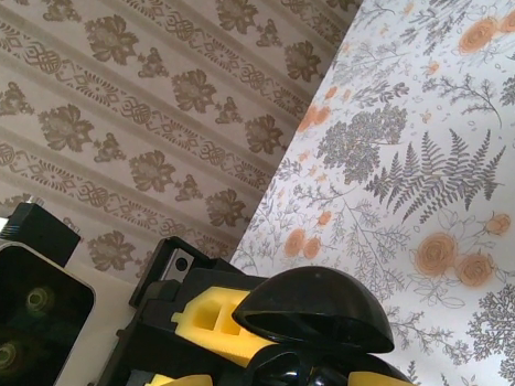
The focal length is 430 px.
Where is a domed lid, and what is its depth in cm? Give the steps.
Location: (314, 306)
Opposite edges: (244, 298), (385, 314)
Size in pixels = sqrt((385 - 244)^2 + (314 - 298)^2) = 142 px
Actual size: about 3.4 cm
Depth = focal length * actual size / size in pixels = 430 * 3.4 / 142 = 10.3 cm
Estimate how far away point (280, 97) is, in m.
0.736
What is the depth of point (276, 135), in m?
0.749
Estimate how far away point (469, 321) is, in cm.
32.1
